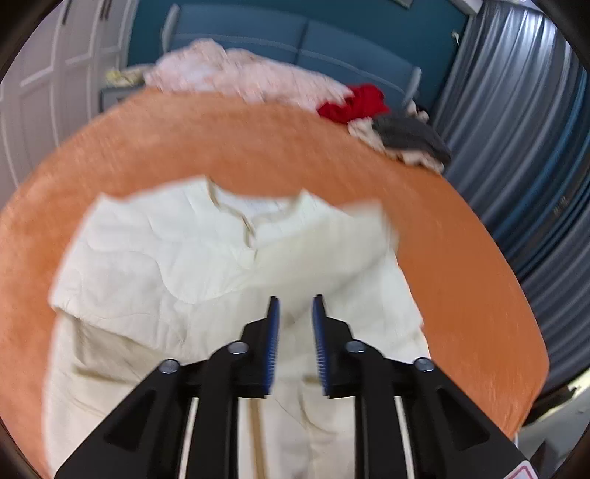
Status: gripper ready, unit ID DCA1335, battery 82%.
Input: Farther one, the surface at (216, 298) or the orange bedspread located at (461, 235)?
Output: The orange bedspread located at (461, 235).
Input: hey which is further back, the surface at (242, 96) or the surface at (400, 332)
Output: The surface at (242, 96).
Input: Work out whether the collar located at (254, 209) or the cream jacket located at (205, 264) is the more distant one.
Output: The collar.
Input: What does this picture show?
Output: A black two-fingered gripper is held over a white garment spread on a bed with an orange cover, with crumpled cloths near the headboard and grey-blue curtains to the right.
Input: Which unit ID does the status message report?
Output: The unit ID is DCA1335.
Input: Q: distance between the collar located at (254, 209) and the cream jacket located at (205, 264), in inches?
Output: Around 5.5 inches.
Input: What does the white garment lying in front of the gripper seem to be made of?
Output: Fabric
